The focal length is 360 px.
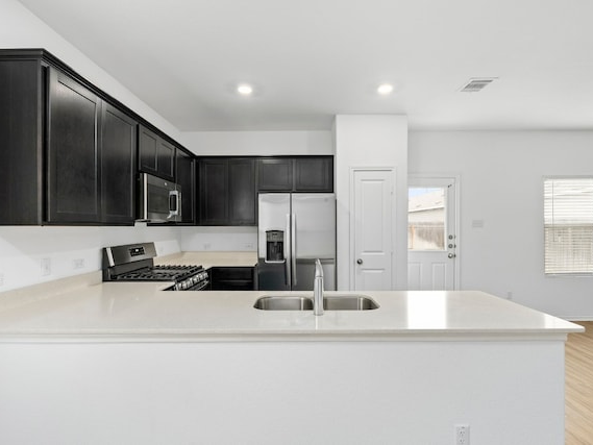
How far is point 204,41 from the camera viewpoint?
259 cm

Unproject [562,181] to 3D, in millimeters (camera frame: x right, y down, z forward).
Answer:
(3818, -583, 5122)

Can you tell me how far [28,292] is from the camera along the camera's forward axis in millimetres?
2178

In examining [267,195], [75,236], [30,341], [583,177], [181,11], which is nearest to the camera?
[30,341]

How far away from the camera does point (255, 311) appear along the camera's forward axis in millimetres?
1954

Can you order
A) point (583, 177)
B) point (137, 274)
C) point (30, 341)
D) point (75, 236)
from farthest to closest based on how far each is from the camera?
point (583, 177) → point (137, 274) → point (75, 236) → point (30, 341)

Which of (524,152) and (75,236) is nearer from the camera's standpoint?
(75,236)

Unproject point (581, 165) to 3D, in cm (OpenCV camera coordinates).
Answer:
(404, -81, 506)

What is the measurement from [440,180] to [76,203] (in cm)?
449

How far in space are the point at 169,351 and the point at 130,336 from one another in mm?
191

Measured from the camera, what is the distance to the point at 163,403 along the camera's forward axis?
169 centimetres

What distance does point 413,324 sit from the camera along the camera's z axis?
1700 mm

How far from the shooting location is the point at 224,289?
4.14 meters

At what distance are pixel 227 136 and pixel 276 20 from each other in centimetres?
285

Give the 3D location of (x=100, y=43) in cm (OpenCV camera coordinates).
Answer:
(-143, -131, 262)

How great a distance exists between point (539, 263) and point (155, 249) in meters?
5.15

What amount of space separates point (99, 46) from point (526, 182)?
537 centimetres

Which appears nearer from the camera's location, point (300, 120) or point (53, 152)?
point (53, 152)

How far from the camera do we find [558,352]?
66.4 inches

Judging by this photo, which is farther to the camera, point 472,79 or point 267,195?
point 267,195

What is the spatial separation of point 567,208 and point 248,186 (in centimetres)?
454

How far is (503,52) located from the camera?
9.02 ft

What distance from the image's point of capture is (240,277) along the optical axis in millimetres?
4187
